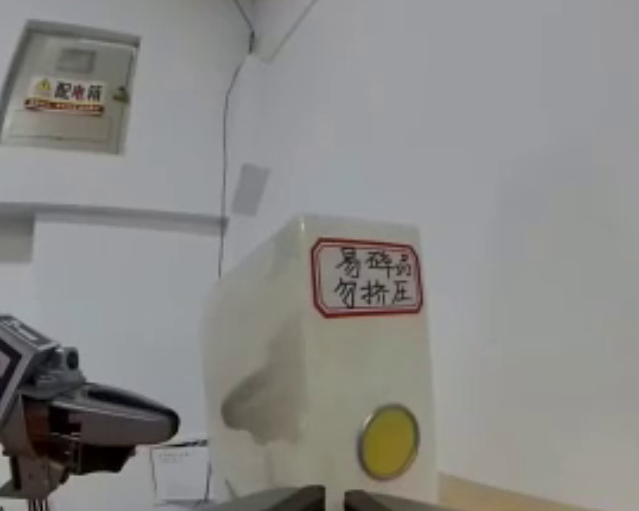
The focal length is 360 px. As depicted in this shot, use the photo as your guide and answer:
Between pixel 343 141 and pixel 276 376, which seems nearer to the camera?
pixel 276 376

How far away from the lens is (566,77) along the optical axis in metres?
0.460

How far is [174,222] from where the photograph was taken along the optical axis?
1.238m

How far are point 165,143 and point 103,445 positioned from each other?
121.1 centimetres

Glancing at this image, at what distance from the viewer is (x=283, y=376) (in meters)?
0.126

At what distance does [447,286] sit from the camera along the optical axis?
2.056ft

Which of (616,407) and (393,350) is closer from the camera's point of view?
(393,350)

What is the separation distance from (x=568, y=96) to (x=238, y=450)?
0.609 m

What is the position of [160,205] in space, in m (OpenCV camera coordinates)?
(-0.540, -0.177, 1.186)

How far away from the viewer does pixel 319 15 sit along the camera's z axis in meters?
1.100

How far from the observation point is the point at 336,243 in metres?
0.127

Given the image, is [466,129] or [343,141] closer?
[466,129]

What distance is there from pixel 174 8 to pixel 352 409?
1.836 meters

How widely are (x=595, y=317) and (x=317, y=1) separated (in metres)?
1.245

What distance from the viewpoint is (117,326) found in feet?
3.477

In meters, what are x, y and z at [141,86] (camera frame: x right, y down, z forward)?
(-0.667, -0.645, 1.253)

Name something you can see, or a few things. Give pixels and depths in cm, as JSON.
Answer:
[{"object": "yellow disc", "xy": [388, 440], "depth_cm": 11.7}, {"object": "red-framed label", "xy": [364, 272], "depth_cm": 12.9}]

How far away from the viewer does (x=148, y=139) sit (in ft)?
4.009
